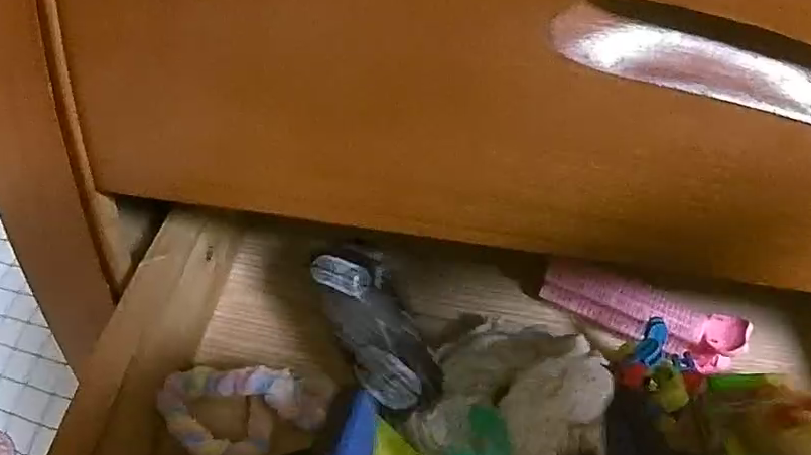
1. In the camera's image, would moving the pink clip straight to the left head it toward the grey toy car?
yes
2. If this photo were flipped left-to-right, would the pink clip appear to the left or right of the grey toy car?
left
